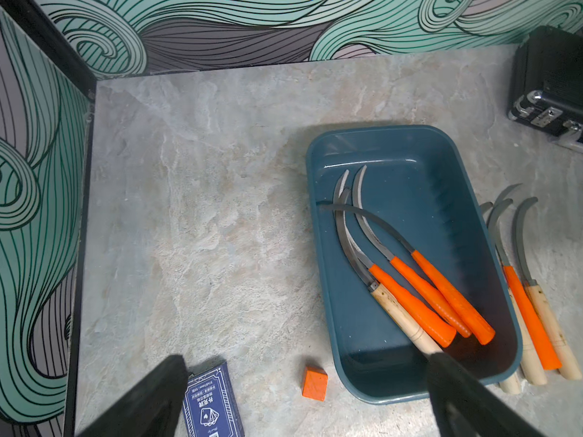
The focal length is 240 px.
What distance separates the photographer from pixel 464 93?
49.5 centimetres

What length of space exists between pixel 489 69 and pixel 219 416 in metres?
0.79

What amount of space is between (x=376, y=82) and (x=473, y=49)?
0.26 m

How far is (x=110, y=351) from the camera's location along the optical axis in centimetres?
35.4

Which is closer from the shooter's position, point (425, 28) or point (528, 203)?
point (528, 203)

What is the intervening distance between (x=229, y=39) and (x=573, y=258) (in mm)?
716

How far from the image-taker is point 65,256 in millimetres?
408

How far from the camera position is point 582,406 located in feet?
1.07

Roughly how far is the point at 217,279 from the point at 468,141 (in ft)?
1.70

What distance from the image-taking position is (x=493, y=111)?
1.582 feet

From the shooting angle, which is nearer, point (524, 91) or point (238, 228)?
point (238, 228)

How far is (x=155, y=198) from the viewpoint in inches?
16.54

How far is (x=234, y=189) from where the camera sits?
0.42 meters

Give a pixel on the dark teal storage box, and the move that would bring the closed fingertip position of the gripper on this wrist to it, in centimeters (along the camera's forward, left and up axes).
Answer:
(407, 152), offset (33.5, -20.4, 16.3)

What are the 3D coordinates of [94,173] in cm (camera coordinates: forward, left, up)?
(43.4, 32.8, 7.1)

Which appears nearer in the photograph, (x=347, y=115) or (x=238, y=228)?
(x=238, y=228)

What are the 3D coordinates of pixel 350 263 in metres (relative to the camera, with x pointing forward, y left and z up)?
(0.388, -0.095, -0.069)

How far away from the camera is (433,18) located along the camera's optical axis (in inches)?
18.71
